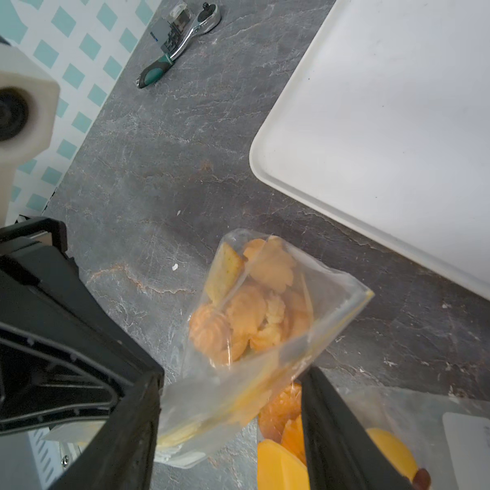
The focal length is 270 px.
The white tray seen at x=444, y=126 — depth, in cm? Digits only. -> 19.6
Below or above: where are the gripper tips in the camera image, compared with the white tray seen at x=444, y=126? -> below
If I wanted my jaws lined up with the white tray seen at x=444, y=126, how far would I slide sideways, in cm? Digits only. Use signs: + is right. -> 15.4
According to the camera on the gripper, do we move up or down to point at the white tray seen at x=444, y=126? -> up
